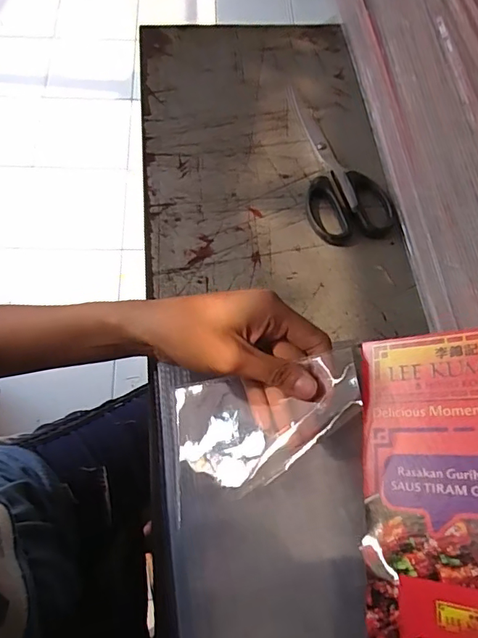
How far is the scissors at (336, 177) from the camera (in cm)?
45.4
